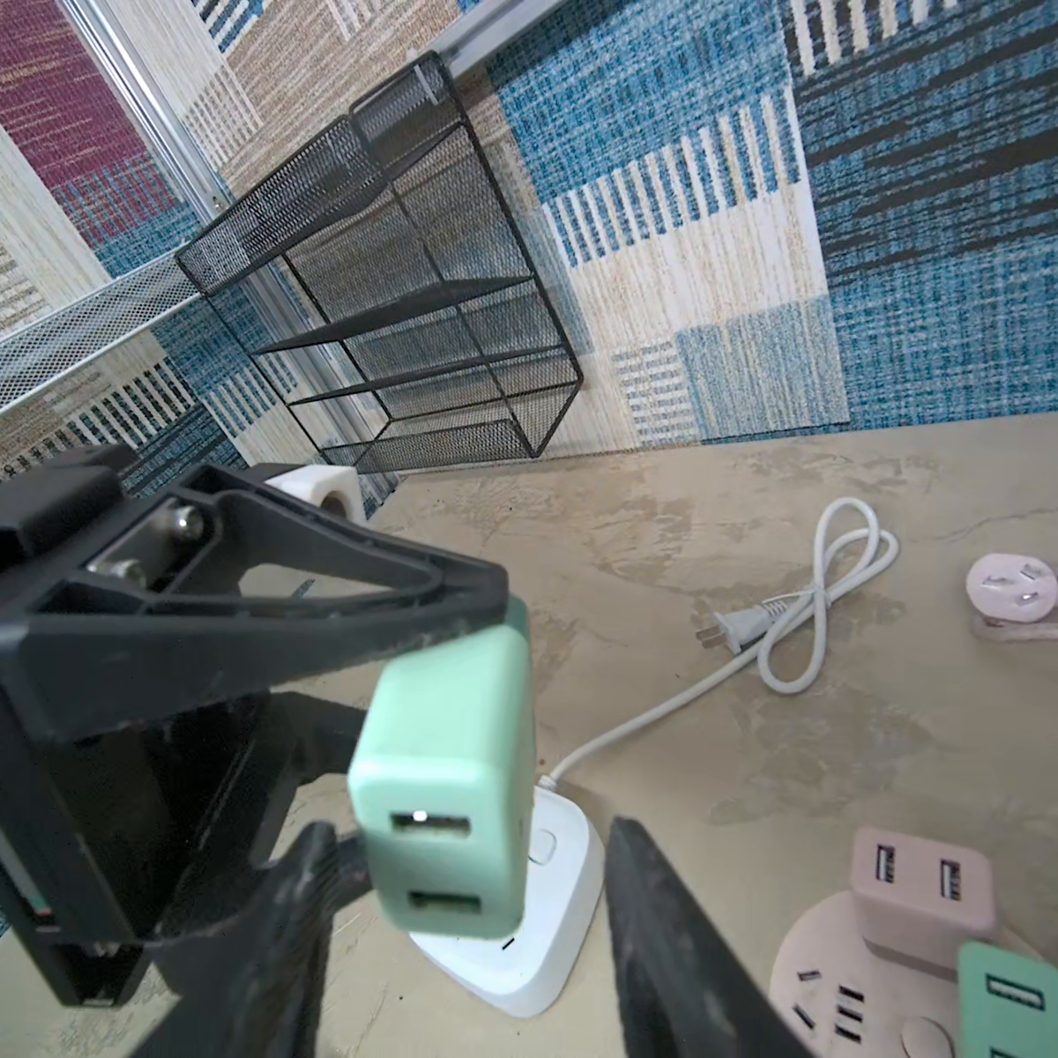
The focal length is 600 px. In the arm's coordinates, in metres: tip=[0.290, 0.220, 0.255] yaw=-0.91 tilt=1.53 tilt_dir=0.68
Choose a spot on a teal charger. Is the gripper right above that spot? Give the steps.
Teal charger: at (443, 758)
Going straight down, the gripper lands at: (465, 862)
Error right in the picture ≈ 0.006 m, ignoring height (the point only appears left of the landing spot because of the viewpoint)
Error up in the picture ≈ 0.003 m
Picture right, in the arm's axes = (cos(yaw), sin(yaw)) = (cos(-0.91), sin(-0.91)) = (0.614, -0.790)
Picture up, in the arm's axes = (-sin(yaw), cos(yaw)) = (0.790, 0.614)
Move = error right × picture right + error up × picture up = 0.006 × (0.614, -0.790) + 0.003 × (0.790, 0.614) = (0.006, -0.003) m
Goal = tip + move = (0.290, 0.220) + (0.006, -0.003) = (0.296, 0.217) m
Distance to move = √(0.006² + (-0.003)²) = 0.007 m
Lined up (within 0.02 m)? 0.007 < 0.02, so yes
